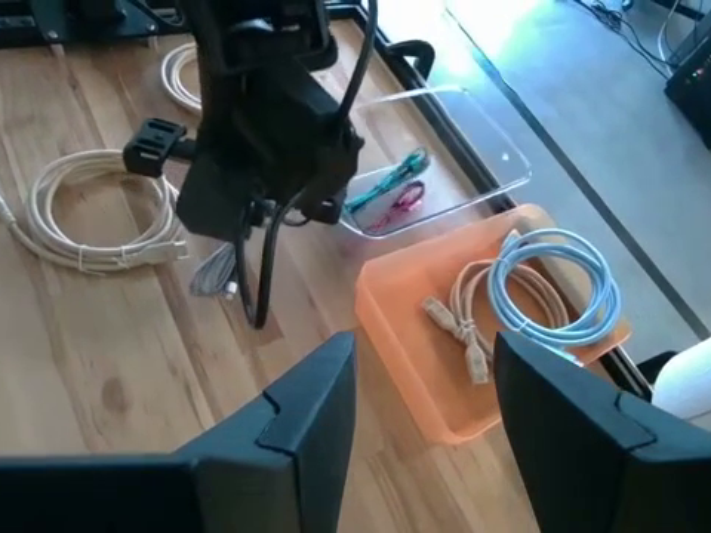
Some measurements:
the orange tray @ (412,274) depth along approach from the gripper tips (centimetres): 41.8
